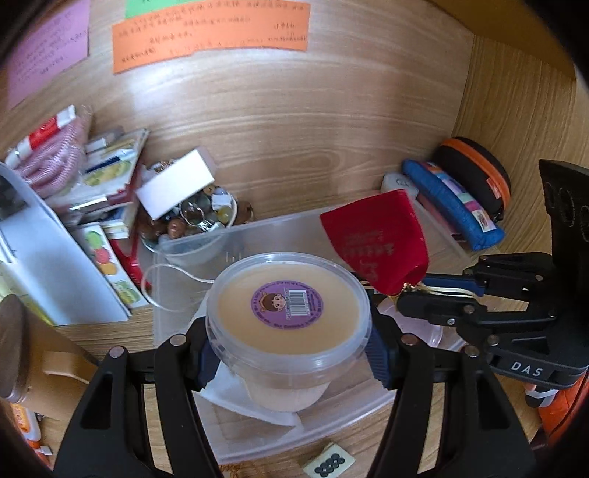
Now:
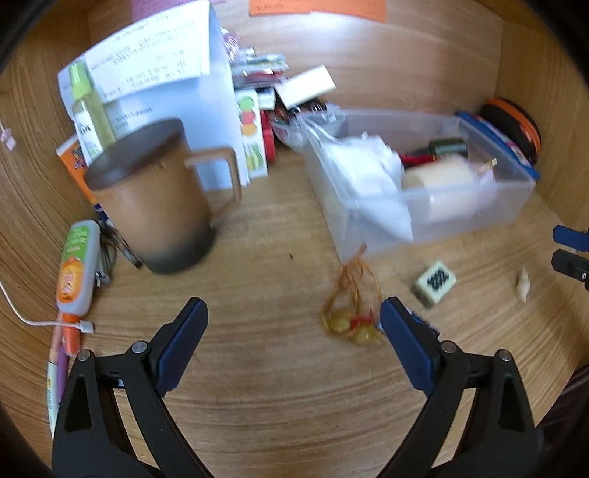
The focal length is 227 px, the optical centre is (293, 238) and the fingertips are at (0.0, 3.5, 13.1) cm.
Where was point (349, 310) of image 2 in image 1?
out of view
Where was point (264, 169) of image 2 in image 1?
[143, 301]
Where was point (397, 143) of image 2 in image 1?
[309, 249]
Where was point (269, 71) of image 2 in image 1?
[103, 196]
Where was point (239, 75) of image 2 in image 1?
[72, 211]
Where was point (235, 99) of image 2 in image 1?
[78, 241]
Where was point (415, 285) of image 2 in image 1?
[301, 471]
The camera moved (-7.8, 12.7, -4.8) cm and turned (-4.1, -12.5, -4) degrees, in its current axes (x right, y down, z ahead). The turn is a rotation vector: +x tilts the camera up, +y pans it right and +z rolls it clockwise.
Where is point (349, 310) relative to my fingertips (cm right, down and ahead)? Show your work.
In image 1: out of view, so can't triangulate
Estimated depth ≈ 15.9 cm
Right of the camera ≈ 4.2 cm
Down from the camera ≈ 5.4 cm
From the fingertips = (right, down, depth) - fingertips = (4.2, 5.4, 15.9) - (0.0, 3.5, 13.1) = (4.2, 1.9, 2.8) cm
Would closing now pinch that exact spot? no
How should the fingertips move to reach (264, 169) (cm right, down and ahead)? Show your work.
In image 1: (143, 301)
Lens distortion: too large to triangulate
Estimated depth ≈ 27.3 cm
Right of the camera ≈ -3.7 cm
Down from the camera ≈ -8.6 cm
From the fingertips = (right, down, depth) - fingertips = (-3.7, -8.6, 27.3) - (0.0, 3.5, 13.1) = (-3.7, -12.1, 14.2) cm
Would closing now pinch that exact spot? no
